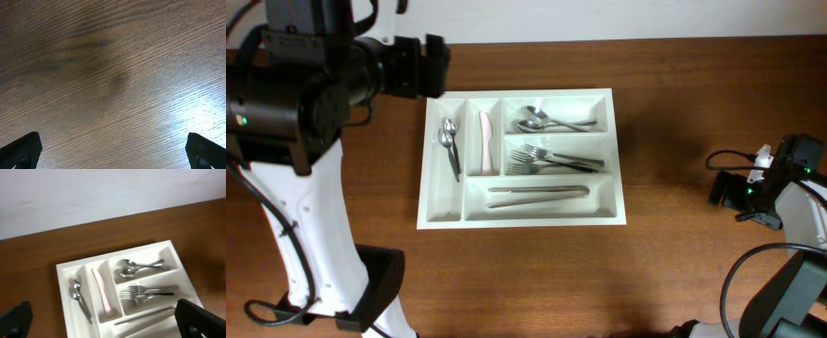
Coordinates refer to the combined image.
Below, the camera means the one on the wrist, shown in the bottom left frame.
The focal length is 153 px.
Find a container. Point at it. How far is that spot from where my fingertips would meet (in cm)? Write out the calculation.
Where the fingertips would meet: pixel (103, 307), depth ~ 9.5 cm
Container: pixel (64, 305), depth ~ 47.3 cm
Ahead = object depth - fingertip depth = 47.3 - 9.5 = 37.8 cm
Right of the fingertips ~ -12.6 cm
Down from the fingertips ~ 12.8 cm
Distance = sqrt(ahead**2 + right**2 + down**2) = sqrt(37.8**2 + (-12.6)**2 + 12.8**2) = 41.9 cm
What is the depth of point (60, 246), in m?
0.609
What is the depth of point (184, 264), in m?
0.608
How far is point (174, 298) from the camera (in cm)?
53.7
